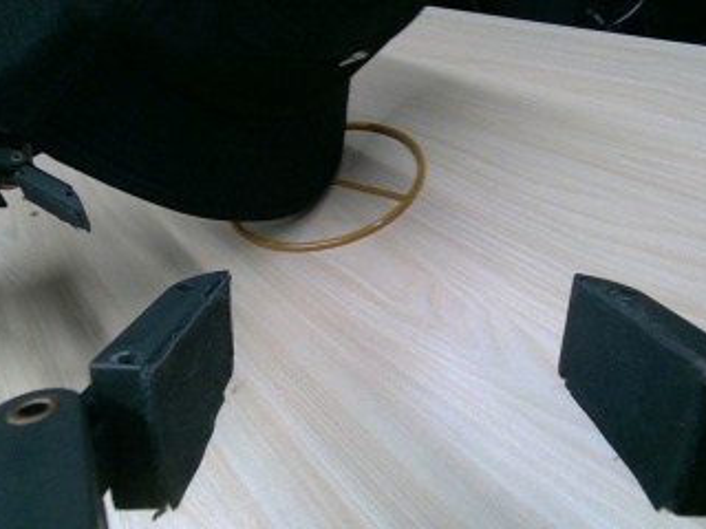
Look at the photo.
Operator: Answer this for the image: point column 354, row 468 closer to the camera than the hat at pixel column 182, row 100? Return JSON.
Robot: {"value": true}
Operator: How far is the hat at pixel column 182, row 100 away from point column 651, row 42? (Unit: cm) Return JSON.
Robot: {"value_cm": 41.7}
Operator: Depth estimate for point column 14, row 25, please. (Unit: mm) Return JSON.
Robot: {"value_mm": 224}
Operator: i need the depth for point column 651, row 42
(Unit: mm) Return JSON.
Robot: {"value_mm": 432}
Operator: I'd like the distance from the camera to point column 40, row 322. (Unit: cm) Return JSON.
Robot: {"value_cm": 33.5}
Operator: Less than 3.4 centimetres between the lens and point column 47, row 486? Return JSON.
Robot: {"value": false}
